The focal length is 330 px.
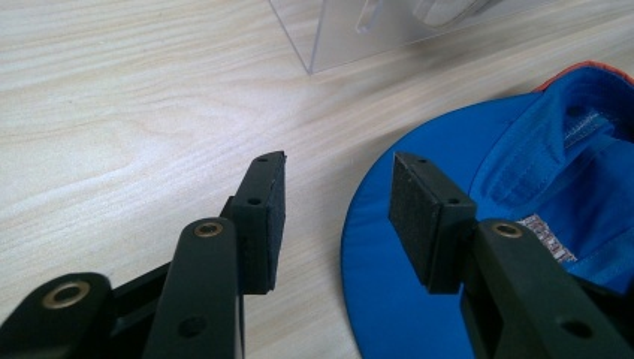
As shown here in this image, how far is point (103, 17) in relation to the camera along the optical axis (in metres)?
0.18

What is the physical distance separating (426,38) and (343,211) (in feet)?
0.45

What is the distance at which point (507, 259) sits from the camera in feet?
0.21

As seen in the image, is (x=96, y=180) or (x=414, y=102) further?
(x=414, y=102)

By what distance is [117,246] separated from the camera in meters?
0.15

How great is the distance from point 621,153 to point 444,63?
108 mm

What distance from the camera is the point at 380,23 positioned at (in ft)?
0.58

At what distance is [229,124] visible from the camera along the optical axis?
0.18 metres

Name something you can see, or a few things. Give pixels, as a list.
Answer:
- clear stand [352, 38]

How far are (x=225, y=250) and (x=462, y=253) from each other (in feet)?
0.19

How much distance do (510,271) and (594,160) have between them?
154 millimetres

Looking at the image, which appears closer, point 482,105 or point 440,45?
point 482,105

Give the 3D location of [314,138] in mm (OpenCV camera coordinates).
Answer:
(-1, -23, 182)

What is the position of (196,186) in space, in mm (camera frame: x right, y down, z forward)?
(-60, 3, 162)

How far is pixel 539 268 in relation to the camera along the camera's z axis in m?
0.06

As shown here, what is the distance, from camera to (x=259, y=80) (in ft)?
0.62

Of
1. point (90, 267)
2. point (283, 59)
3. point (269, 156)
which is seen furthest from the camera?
point (283, 59)

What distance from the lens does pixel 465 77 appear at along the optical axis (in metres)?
0.21
